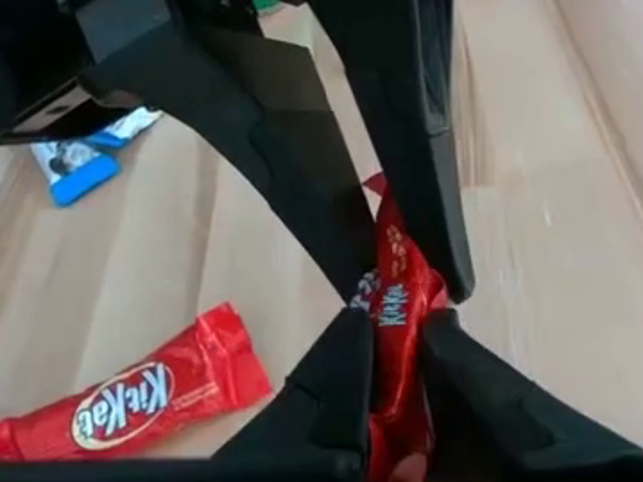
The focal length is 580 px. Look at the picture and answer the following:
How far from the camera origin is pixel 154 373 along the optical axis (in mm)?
202

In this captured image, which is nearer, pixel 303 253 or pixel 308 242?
pixel 308 242

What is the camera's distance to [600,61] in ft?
0.928

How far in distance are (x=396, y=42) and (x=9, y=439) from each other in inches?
7.03

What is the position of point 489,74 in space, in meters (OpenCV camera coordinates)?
(0.086, -0.085, 0.294)

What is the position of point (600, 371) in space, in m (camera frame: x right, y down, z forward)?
(0.094, 0.044, 0.191)

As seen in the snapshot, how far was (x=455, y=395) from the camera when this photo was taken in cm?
7.5

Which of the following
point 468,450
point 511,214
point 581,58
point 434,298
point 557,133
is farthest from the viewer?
point 581,58

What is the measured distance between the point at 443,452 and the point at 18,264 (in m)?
0.250

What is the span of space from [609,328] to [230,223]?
162 mm

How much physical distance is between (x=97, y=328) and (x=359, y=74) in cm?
18.0

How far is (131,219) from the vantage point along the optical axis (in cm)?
28.0

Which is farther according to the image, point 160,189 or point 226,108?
point 160,189

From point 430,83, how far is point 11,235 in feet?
0.811

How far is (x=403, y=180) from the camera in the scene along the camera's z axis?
115 millimetres

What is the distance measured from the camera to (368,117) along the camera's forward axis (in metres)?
0.112

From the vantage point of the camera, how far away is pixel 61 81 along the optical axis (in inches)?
5.23

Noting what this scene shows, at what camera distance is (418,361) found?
9.3cm

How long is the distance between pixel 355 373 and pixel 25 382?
0.202 metres

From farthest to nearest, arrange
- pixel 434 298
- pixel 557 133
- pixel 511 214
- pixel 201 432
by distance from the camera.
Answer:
pixel 557 133
pixel 511 214
pixel 201 432
pixel 434 298

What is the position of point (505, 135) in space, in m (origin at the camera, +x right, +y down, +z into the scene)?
(0.086, -0.049, 0.266)

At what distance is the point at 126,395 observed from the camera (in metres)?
0.198

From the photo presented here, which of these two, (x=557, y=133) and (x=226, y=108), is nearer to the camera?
(x=226, y=108)
